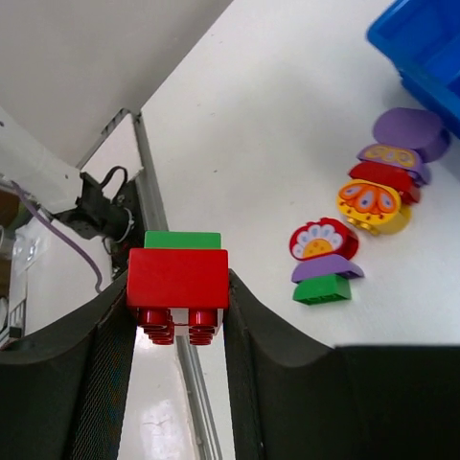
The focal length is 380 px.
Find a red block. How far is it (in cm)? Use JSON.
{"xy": [166, 278], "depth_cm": 11.8}
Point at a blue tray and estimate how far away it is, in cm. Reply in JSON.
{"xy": [443, 43], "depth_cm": 36.5}
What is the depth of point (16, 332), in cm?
91.8
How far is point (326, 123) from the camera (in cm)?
45.4
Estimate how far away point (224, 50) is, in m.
0.658
